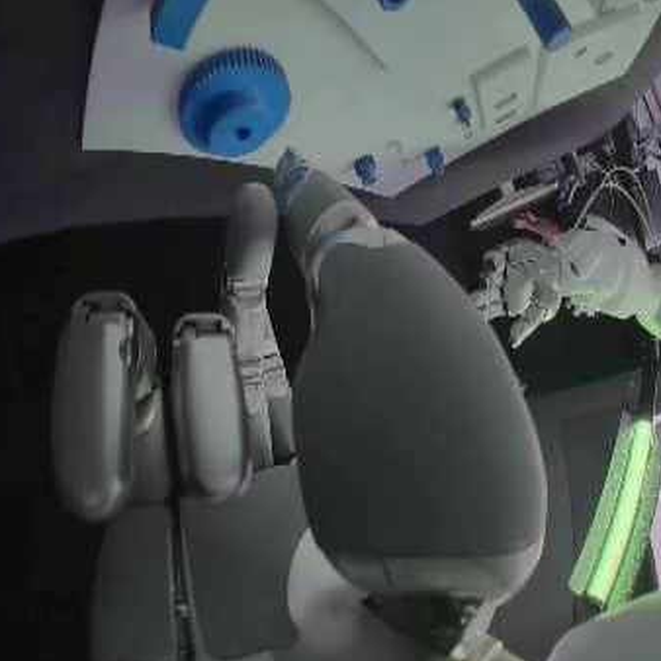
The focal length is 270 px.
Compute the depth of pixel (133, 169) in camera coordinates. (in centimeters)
12.9
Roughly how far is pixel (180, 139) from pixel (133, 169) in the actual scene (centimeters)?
3.9
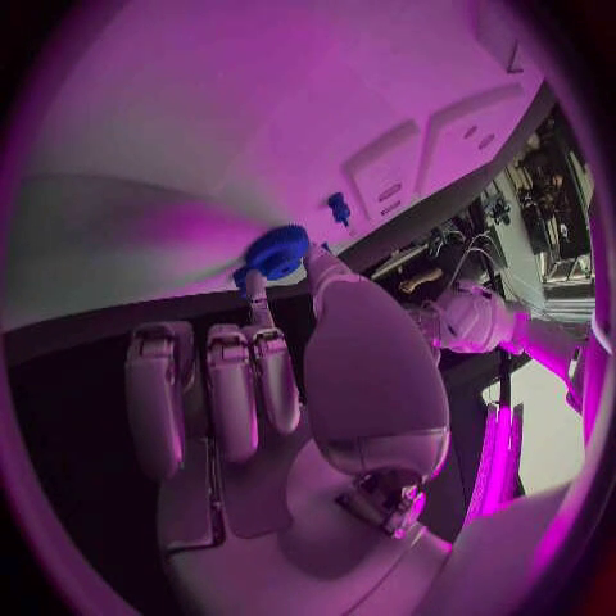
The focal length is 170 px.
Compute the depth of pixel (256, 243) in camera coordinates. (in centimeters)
13.2
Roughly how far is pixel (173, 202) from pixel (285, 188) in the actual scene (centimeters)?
6.1
